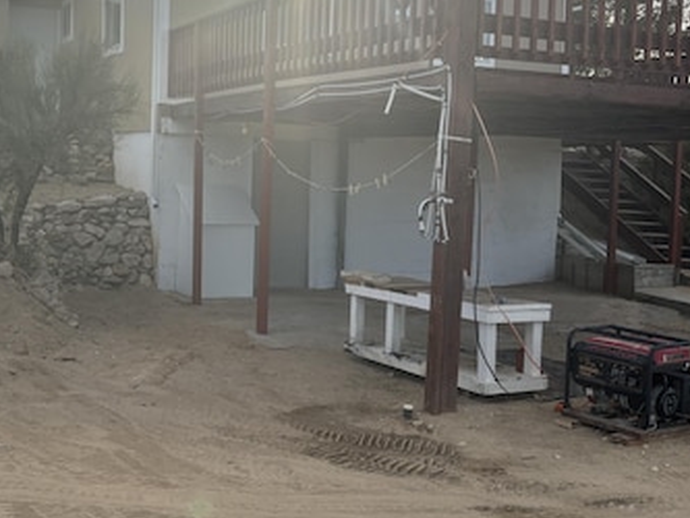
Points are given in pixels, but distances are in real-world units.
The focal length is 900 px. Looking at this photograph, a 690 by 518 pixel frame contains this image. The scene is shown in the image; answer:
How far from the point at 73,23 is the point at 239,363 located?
988 cm

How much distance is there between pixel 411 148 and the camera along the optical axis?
14491 millimetres

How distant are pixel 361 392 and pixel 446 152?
2.37 metres

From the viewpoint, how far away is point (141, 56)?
1314 cm

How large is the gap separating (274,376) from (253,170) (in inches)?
218

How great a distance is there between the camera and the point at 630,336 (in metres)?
7.65

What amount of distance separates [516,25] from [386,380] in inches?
135

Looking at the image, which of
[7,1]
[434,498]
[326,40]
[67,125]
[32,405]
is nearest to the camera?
[434,498]

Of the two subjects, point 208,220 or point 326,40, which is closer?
point 326,40

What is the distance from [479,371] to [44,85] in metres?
6.41

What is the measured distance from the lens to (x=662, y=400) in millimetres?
7260

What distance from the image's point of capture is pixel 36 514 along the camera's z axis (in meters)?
4.64

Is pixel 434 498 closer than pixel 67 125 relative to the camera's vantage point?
Yes

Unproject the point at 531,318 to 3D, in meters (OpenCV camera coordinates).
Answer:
(1.63, 0.51, 8.24)

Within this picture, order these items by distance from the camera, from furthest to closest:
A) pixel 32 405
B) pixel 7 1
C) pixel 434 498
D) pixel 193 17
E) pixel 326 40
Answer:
pixel 7 1
pixel 193 17
pixel 326 40
pixel 32 405
pixel 434 498

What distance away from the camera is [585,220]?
17.8 m

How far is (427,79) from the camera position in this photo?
7.41m

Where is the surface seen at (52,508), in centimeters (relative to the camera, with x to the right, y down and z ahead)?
(-156, 133, 475)

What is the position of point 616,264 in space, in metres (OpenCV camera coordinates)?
(4.28, 0.05, 14.93)

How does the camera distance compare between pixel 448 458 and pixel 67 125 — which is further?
pixel 67 125

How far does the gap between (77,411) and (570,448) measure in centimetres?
367

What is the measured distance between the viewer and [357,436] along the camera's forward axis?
682cm

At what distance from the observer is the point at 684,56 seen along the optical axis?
8.12 m
